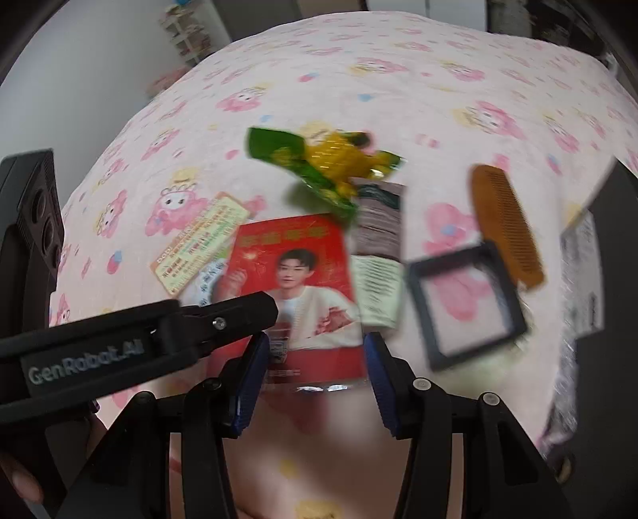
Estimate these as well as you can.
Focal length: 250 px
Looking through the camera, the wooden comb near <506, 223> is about 14.7 centimetres away.
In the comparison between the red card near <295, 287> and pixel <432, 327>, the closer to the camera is pixel <432, 327>.
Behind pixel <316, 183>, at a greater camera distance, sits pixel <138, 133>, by 21.9 centimetres.
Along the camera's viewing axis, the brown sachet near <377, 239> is 16.3 centimetres out.
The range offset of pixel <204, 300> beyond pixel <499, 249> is 4.4 centimetres.
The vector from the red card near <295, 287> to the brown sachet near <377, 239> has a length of 6.4 centimetres.
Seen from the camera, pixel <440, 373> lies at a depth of 12.9 centimetres.
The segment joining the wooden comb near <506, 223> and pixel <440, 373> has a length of 12.6 centimetres.
